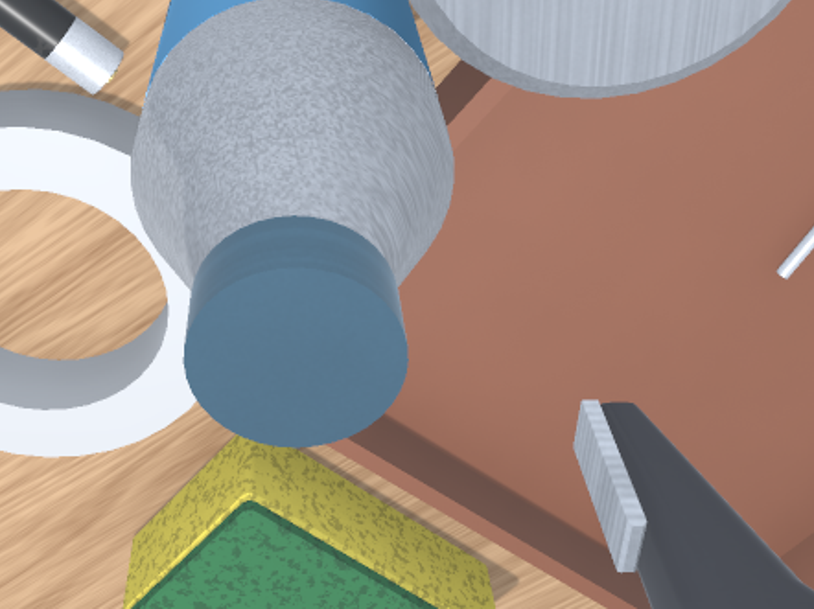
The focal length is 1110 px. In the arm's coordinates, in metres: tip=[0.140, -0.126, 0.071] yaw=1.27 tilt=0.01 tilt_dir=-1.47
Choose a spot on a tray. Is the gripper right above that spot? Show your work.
Tray: at (728, 186)
Spot straight below the gripper: (265, 387)
Offset right in the image ~ 0.131 m
Offset up in the image ~ -0.058 m (measured parallel to the ground, though from here the point appears above the landing spot)
Image right, in the arm's axes = (cos(yaw), sin(yaw)) = (cos(1.27), sin(1.27)) = (0.296, 0.955)
Image up, in the arm's axes = (-sin(yaw), cos(yaw)) = (-0.955, 0.296)
Move = offset right * image right + offset up * image up = 0.131 * (0.296, 0.955) + (-0.058) * (-0.955, 0.296) = (0.094, 0.108) m
Goal = tip + move = (0.140, -0.126) + (0.094, 0.108) = (0.234, -0.018) m
Distance to move = sqrt(0.094**2 + 0.108**2) = 0.143 m
Lined up (within 0.02 m)? 0.143 >= 0.02, so no
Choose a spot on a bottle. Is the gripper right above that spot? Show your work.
Bottle: at (291, 159)
Spot straight below the gripper: (265, 387)
Offset right in the image ~ 0.004 m
Offset up in the image ~ 0.022 m
Image right, in the arm's axes = (cos(yaw), sin(yaw)) = (cos(1.27), sin(1.27)) = (0.296, 0.955)
Image up, in the arm's axes = (-sin(yaw), cos(yaw)) = (-0.955, 0.296)
Move = offset right * image right + offset up * image up = 0.004 * (0.296, 0.955) + 0.022 * (-0.955, 0.296) = (-0.020, 0.010) m
Goal = tip + move = (0.140, -0.126) + (-0.020, 0.010) = (0.120, -0.116) m
Distance to move = sqrt((-0.020)**2 + 0.010**2) = 0.022 m
Lined up (within 0.02 m)? 0.022 >= 0.02, so no
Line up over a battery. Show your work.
Battery: at (30, 15)
Spot straight below the gripper: (265, 387)
Offset right in the image ~ -0.062 m
Offset up in the image ~ -0.002 m
Image right, in the arm's axes = (cos(yaw), sin(yaw)) = (cos(1.27), sin(1.27)) = (0.296, 0.955)
Image up, in the arm's axes = (-sin(yaw), cos(yaw)) = (-0.955, 0.296)
Move = offset right * image right + offset up * image up = -0.062 * (0.296, 0.955) + (-0.002) * (-0.955, 0.296) = (-0.016, -0.060) m
Goal = tip + move = (0.140, -0.126) + (-0.016, -0.060) = (0.124, -0.186) m
Distance to move = sqrt((-0.016)**2 + (-0.060)**2) = 0.062 m
Already lined up (within 0.02 m)? 0.062 >= 0.02, so no
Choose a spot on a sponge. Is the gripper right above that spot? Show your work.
Sponge: at (291, 543)
Spot straight below the gripper: (265, 387)
Offset right in the image ~ 0.007 m
Offset up in the image ~ -0.160 m
Image right, in the arm's axes = (cos(yaw), sin(yaw)) = (cos(1.27), sin(1.27)) = (0.296, 0.955)
Image up, in the arm's axes = (-sin(yaw), cos(yaw)) = (-0.955, 0.296)
Move = offset right * image right + offset up * image up = 0.007 * (0.296, 0.955) + (-0.160) * (-0.955, 0.296) = (0.155, -0.041) m
Goal = tip + move = (0.140, -0.126) + (0.155, -0.041) = (0.295, -0.167) m
Distance to move = sqrt(0.155**2 + (-0.041)**2) = 0.160 m
Lined up (within 0.02 m)? 0.160 >= 0.02, so no
